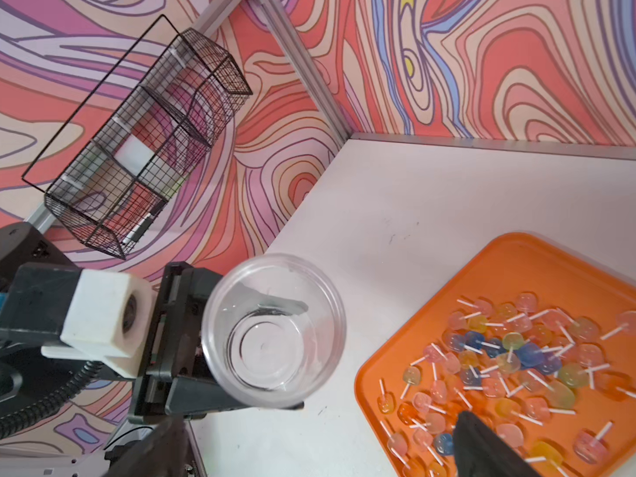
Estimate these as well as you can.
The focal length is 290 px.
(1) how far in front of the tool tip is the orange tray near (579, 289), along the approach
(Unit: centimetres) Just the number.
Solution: 22.2
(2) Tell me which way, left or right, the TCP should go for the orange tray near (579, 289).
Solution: right
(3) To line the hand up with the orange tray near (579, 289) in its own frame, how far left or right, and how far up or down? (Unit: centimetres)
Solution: right by 28.8, down by 8.7
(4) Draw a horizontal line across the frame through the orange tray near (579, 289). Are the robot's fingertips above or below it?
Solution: below
